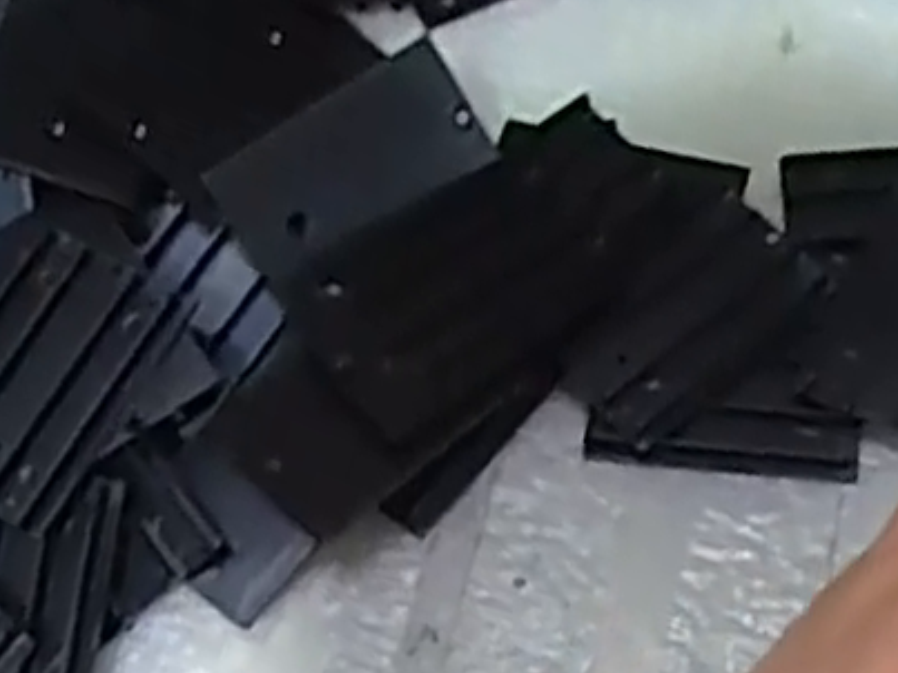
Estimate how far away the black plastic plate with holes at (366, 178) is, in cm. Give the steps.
Opposite edges: (231, 230), (463, 95)
Real size ≈ 5.5 cm
Size in pixels = √((463 − 231)² + (230 − 95)²) = 268 px
Focal length ≈ 1490 px
Distance = focal length × real size / size in pixels = 1490 × 5.5 / 268 = 30.6 cm
